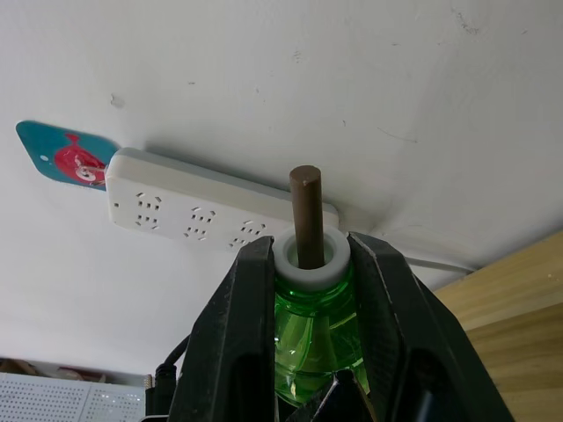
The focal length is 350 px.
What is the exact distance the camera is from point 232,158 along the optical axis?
272 millimetres

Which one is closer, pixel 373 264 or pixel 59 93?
pixel 373 264

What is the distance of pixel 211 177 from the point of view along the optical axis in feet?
0.834

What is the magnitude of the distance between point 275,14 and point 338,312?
15.5cm

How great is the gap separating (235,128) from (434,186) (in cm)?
16.3

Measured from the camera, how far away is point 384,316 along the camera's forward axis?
6.7cm

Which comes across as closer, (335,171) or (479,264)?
(335,171)

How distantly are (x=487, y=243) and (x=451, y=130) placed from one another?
167 mm

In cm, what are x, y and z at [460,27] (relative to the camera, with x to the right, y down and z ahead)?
(8.9, -9.1, 17.0)

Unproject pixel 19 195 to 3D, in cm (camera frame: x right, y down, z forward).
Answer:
(-25.5, -1.3, 33.1)

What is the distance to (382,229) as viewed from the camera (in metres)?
0.334

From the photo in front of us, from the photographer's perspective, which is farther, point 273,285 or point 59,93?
point 59,93

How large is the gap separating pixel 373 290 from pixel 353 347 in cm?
2.7

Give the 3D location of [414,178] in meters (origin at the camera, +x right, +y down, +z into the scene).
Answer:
(0.104, -0.024, 0.269)

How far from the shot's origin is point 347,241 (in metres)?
0.093

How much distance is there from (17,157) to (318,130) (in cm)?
25.2

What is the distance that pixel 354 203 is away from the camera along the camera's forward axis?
30.4 cm

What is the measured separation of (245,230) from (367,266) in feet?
0.700

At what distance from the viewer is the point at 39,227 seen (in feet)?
1.234

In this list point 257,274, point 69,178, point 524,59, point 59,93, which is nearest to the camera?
point 257,274

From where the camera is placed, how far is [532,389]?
0.256 metres

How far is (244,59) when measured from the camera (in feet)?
0.652

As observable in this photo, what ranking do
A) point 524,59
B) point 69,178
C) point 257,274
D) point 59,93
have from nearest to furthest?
point 257,274
point 524,59
point 59,93
point 69,178
